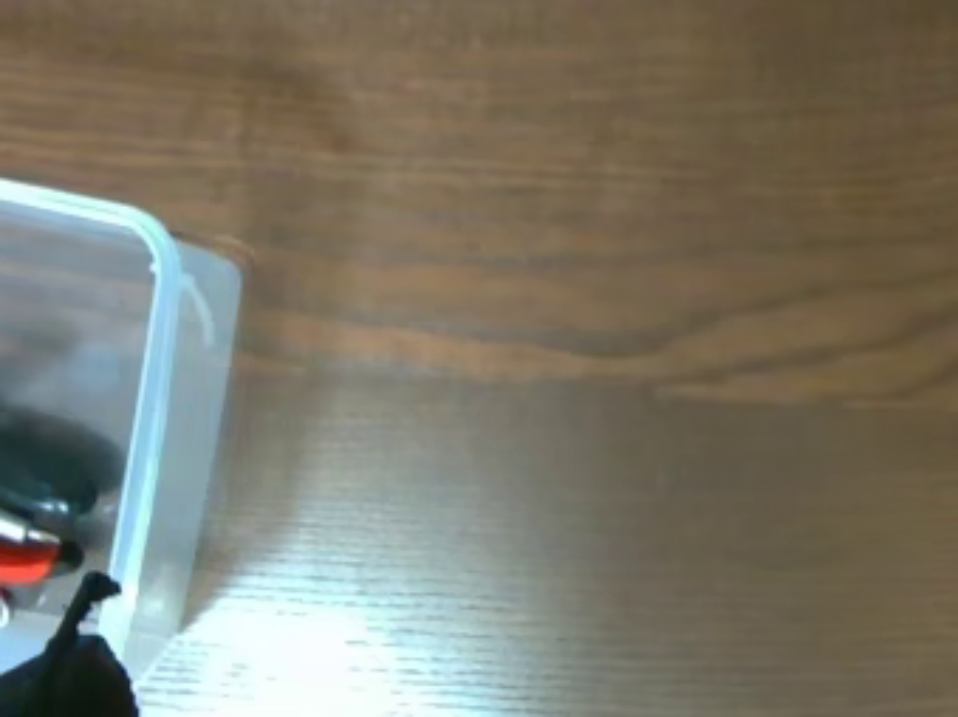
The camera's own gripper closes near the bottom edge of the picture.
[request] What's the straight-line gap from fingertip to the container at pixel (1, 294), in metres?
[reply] The distance from the fingertips to the container at pixel (1, 294) is 0.359 metres.
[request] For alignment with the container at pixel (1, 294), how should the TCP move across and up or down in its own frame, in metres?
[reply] The alignment correction needed for the container at pixel (1, 294) in gripper coordinates is 0.227 metres left and 0.052 metres down.
